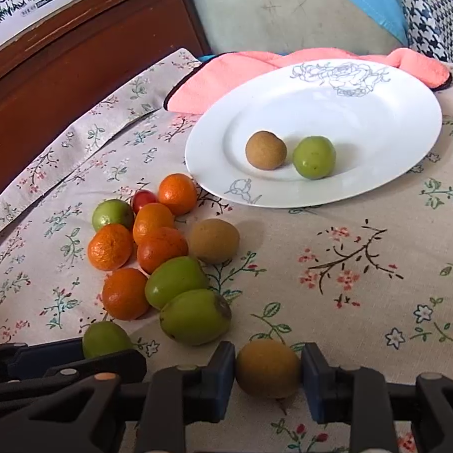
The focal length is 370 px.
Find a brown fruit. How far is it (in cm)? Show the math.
Location: (268, 367)
Edges: (268, 339), (268, 399)
Size in the image = 399 - 339 = 60 px
Real size ≈ 2.2 cm
Distance from the camera = focal length × real size / size in the image = 370 × 2.2 / 60 = 13.6 cm
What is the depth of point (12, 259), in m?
0.313
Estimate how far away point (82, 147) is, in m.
0.401
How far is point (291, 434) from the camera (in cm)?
15.3
